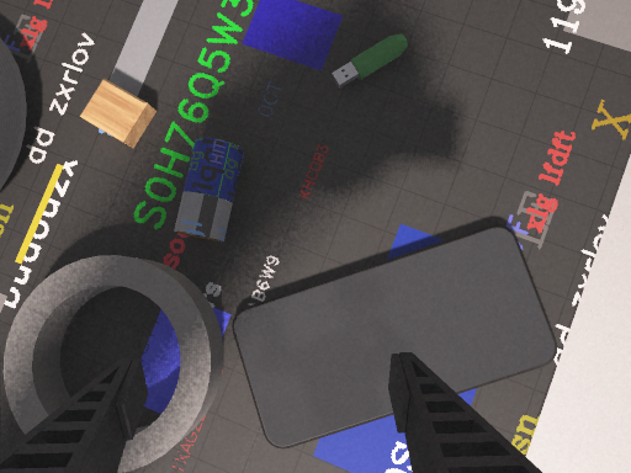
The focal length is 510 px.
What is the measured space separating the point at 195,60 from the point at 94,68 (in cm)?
6.0

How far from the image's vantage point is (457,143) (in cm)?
27.1

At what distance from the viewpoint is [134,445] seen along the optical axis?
24.4 cm

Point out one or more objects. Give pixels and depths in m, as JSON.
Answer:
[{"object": "plug", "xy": [371, 59], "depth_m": 0.268}, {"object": "phone", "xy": [381, 312], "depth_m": 0.257}, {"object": "battery", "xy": [210, 189], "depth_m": 0.254}, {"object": "block", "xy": [118, 112], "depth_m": 0.273}]

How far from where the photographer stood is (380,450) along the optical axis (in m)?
0.258

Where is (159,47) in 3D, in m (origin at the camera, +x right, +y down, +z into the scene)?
(-0.090, -0.109, 0.291)

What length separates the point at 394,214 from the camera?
0.270 meters

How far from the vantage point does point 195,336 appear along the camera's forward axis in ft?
0.812

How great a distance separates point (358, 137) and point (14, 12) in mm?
219

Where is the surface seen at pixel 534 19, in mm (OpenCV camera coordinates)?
(119, -118, 275)

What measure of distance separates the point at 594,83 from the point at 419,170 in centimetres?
10.3

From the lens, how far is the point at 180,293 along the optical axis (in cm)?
25.0

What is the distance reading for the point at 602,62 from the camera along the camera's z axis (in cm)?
27.0

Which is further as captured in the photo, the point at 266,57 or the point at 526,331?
the point at 266,57

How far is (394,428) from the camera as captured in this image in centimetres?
25.8

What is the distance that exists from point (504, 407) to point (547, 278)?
0.069m

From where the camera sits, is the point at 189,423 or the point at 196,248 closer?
the point at 189,423
